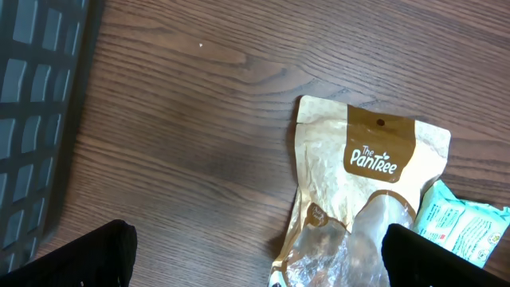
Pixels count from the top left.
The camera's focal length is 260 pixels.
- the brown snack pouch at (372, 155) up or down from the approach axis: Down.
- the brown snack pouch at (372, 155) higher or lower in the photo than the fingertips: Higher.
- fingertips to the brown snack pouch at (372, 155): 170 mm.
